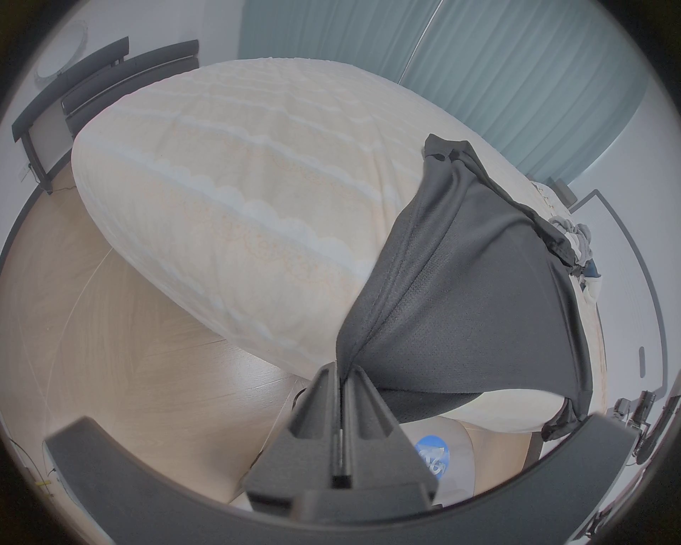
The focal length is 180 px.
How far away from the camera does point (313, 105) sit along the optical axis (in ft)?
0.68

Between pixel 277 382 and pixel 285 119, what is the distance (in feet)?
1.74

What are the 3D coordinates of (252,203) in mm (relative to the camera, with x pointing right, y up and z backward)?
(-60, 47, -113)

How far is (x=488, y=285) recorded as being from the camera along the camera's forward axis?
0.14m

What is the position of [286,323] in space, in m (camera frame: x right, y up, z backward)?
(-0.032, -0.031, -0.107)

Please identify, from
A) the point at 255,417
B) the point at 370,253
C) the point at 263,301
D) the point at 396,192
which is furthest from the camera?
the point at 255,417

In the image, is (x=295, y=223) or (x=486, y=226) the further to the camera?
(x=486, y=226)

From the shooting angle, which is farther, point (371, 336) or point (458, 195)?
point (458, 195)

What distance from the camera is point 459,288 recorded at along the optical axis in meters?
0.13

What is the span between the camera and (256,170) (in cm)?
12.5

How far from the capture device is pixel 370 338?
107 millimetres

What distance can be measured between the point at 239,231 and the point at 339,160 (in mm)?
116

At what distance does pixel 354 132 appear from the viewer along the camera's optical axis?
0.20 m

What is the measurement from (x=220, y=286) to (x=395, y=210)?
0.469 ft

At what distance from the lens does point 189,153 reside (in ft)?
0.37

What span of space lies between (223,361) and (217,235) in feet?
1.46

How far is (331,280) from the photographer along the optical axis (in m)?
0.11

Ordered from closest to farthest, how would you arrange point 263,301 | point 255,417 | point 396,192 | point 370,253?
point 263,301 < point 370,253 < point 396,192 < point 255,417

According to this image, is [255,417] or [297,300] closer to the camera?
[297,300]

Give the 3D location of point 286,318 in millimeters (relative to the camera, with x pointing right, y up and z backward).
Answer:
(-32, -28, -106)

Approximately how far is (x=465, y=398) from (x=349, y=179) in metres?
0.21

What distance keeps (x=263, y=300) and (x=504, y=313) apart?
0.20 meters

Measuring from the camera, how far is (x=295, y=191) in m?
0.13
